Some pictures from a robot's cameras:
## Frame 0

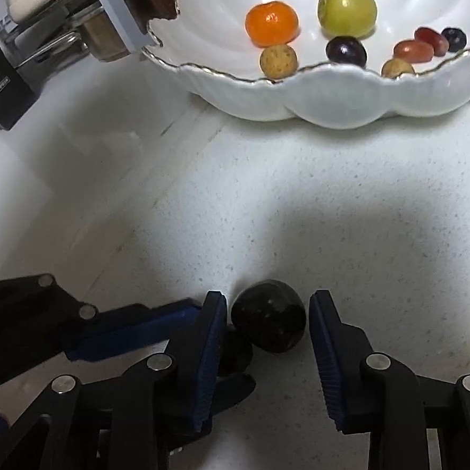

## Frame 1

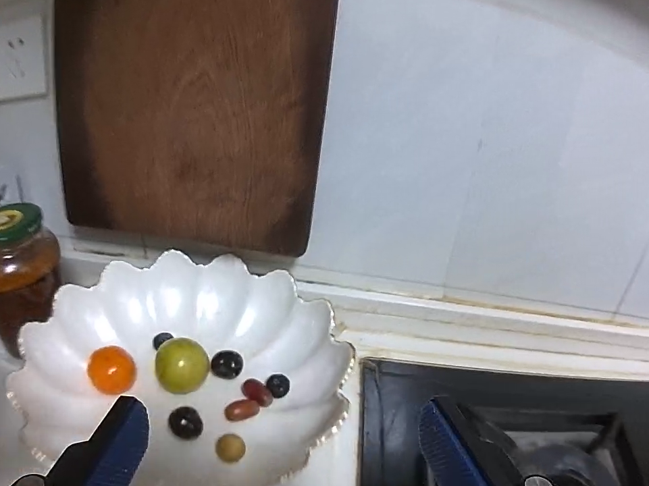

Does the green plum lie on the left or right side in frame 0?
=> right
